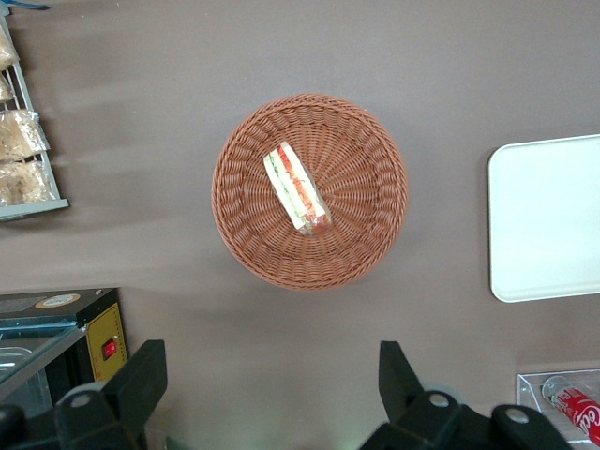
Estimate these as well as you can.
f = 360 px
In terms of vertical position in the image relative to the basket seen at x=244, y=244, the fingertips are further down.
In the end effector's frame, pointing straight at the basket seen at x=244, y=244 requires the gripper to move down.
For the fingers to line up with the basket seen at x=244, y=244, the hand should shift 8 centimeters left.
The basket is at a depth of 57 centimeters.
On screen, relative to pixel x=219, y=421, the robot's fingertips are higher.
